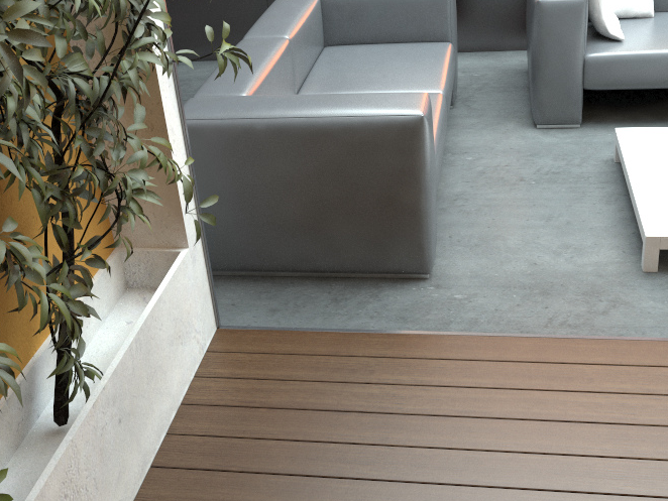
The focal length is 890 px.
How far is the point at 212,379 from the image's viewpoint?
9.47ft

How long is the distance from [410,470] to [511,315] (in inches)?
32.5

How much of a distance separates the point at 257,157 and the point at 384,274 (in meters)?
0.65

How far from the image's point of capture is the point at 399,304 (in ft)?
10.5

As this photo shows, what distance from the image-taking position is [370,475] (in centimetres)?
246

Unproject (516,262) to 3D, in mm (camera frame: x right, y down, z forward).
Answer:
(683, 44, 3372)

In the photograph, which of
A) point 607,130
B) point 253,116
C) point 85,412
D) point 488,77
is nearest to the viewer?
point 85,412

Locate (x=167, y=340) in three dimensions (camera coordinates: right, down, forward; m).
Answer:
(-0.50, 0.27, 2.68)

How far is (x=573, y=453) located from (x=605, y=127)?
7.74 feet

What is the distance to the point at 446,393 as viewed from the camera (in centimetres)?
273

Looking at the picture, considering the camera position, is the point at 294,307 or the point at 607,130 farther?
the point at 607,130

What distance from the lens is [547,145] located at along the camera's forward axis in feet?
14.0

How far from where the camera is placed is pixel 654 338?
9.46ft

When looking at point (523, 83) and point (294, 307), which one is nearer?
point (294, 307)

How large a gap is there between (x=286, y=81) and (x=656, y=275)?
1712 millimetres

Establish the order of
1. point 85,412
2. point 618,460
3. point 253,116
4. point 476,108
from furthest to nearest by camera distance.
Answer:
point 476,108, point 253,116, point 618,460, point 85,412

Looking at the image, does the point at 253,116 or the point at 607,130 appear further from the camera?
the point at 607,130

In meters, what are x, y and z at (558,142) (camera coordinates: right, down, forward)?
(1.08, -0.52, 4.29)

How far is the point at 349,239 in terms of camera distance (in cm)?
326

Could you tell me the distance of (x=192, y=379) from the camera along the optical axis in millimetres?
2902

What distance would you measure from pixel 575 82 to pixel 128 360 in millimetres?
2778

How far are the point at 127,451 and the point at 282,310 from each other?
94cm

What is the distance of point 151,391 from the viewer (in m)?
2.57
